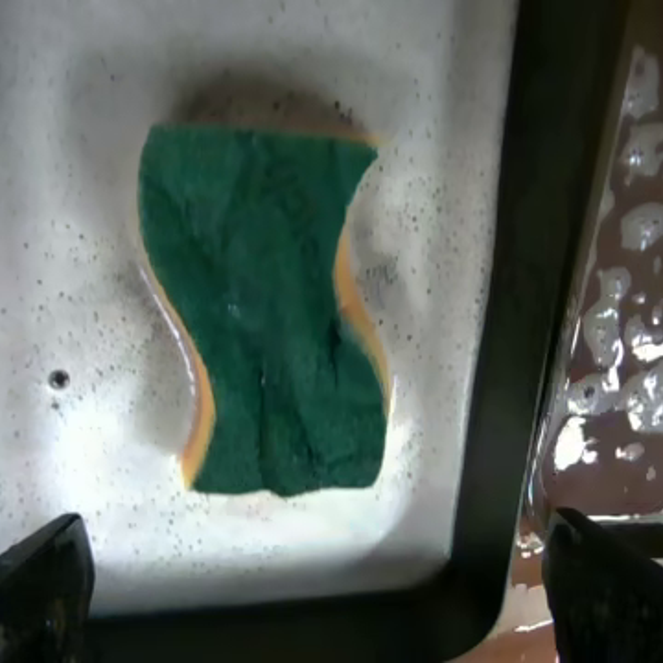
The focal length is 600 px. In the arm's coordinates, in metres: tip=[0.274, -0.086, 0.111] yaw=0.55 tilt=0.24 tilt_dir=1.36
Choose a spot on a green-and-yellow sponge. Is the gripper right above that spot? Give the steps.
Green-and-yellow sponge: pixel (267, 314)
Spot straight below the gripper: (274, 360)
Gap right in the picture: about -0.001 m
Gap up in the picture: about 0.015 m
Picture right, in the arm's axes = (cos(yaw), sin(yaw)) = (cos(0.55), sin(0.55)) = (0.853, 0.523)
Picture up, in the arm's axes = (-sin(yaw), cos(yaw)) = (-0.523, 0.853)
Move = gap right * picture right + gap up * picture up = -0.001 * (0.853, 0.523) + 0.015 * (-0.523, 0.853) = (-0.009, 0.012) m
Target = tip + move = (0.274, -0.086) + (-0.009, 0.012) = (0.265, -0.074) m
Length of the move = sqrt((-0.009)^2 + 0.012^2) = 0.015 m
Lined up (within 0.02 m)? 0.015 < 0.02, so yes
